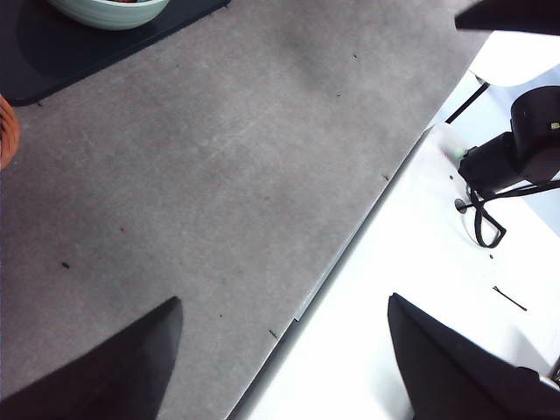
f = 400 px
For the slowest grab of the wicker basket near (9, 120), should the gripper parked at the left or right edge of the picture be used? Right.
With columns numbered from the right edge, is the column shift that would bring the bowl near (108, 15) to the centre positive or negative? Negative.
Pulling the bowl near (108, 15) to centre it in the picture: is the trailing edge its right or left side? Left.
